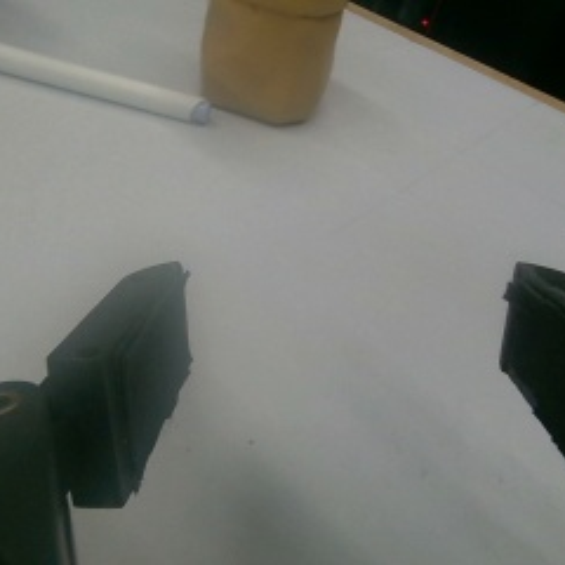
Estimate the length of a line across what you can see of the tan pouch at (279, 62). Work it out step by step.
Actual size ≈ 6.4 cm
Opposite edges: (203, 62), (330, 62)
Apparent size = 330 − 203 = 127 px
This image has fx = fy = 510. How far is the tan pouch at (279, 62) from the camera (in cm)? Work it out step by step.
Depth = focal length × actual size / apparent size = 510 × 6.4 / 127 = 25.7 cm
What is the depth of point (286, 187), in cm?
23.1
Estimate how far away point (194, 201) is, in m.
0.208
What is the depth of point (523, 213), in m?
0.265
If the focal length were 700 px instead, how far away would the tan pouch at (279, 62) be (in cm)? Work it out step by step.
Depth = focal length × actual size / apparent size = 700 × 6.4 / 127 = 35.3 cm
